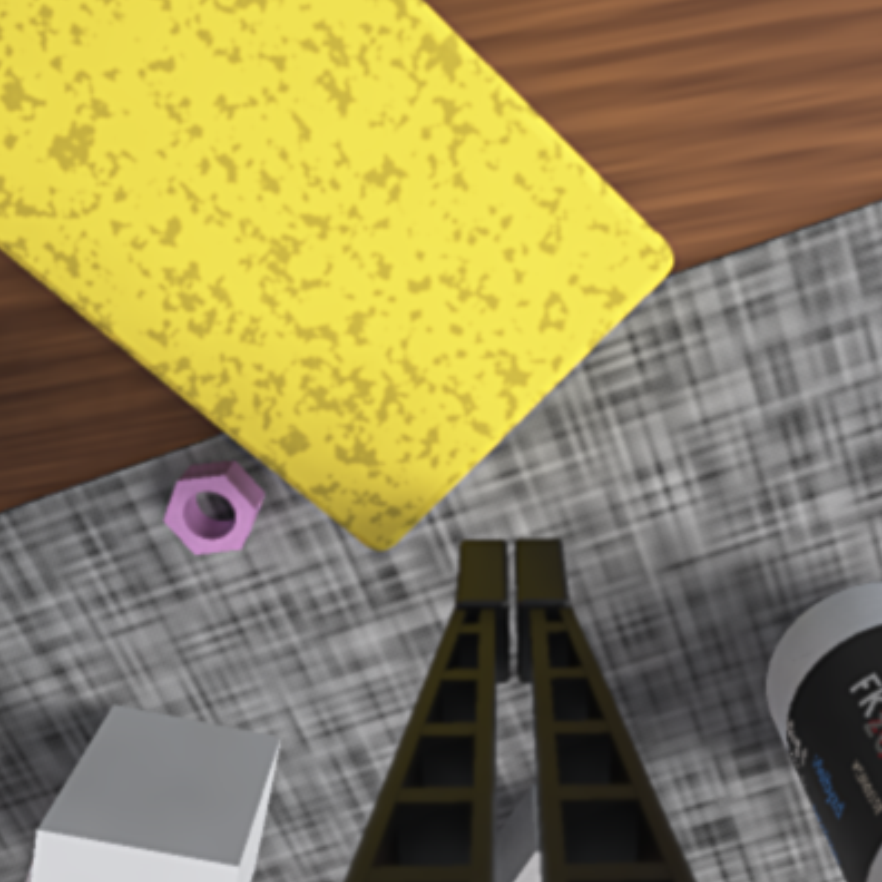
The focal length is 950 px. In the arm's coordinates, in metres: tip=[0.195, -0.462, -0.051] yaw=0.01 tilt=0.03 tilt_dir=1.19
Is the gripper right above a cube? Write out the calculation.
Cube: at (154, 825)
Spot straight below the gripper: (507, 470)
Error right in the picture ≈ -0.070 m
Error up in the picture ≈ -0.059 m
Picture right, in the arm's axes = (cos(yaw), sin(yaw)) = (cos(0.01), sin(0.01)) = (1.000, 0.010)
Picture up, in the arm's axes = (-sin(yaw), cos(yaw)) = (-0.010, 1.000)
Move = error right × picture right + error up × picture up = -0.070 × (1.000, 0.010) + (-0.059) × (-0.010, 1.000) = (-0.069, -0.060) m
Target = tip + move = (0.195, -0.462) + (-0.069, -0.060) = (0.126, -0.522) m
Length of the move = √((-0.069)² + (-0.060)²) = 0.091 m
Lined up (within 0.02 m)? 0.091 ≥ 0.02, so no
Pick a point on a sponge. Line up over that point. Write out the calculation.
Sponge: at (252, 168)
Spot straight below the gripper: (507, 470)
Error right in the picture ≈ -0.037 m
Error up in the picture ≈ 0.063 m
Picture right, in the arm's axes = (cos(yaw), sin(yaw)) = (cos(0.01), sin(0.01)) = (1.000, 0.010)
Picture up, in the arm's axes = (-sin(yaw), cos(yaw)) = (-0.010, 1.000)
Move = error right × picture right + error up × picture up = -0.037 × (1.000, 0.010) + 0.063 × (-0.010, 1.000) = (-0.038, 0.063) m
Target = tip + move = (0.195, -0.462) + (-0.038, 0.063) = (0.157, -0.399) m
Length of the move = √((-0.038)² + 0.063²) = 0.074 m
Lined up before the move (within 0.02 m)? 0.074 ≥ 0.02, so no
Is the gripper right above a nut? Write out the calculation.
Nut: at (201, 524)
Spot straight below the gripper: (507, 470)
Error right in the picture ≈ -0.063 m
Error up in the picture ≈ -0.009 m
Picture right, in the arm's axes = (cos(yaw), sin(yaw)) = (cos(0.01), sin(0.01)) = (1.000, 0.010)
Picture up, in the arm's axes = (-sin(yaw), cos(yaw)) = (-0.010, 1.000)
Move = error right × picture right + error up × picture up = -0.063 × (1.000, 0.010) + (-0.009) × (-0.010, 1.000) = (-0.063, -0.010) m
Target = tip + move = (0.195, -0.462) + (-0.063, -0.010) = (0.132, -0.472) m
Length of the move = √((-0.063)² + (-0.010)²) = 0.064 m
Lined up (within 0.02 m)? 0.064 ≥ 0.02, so no
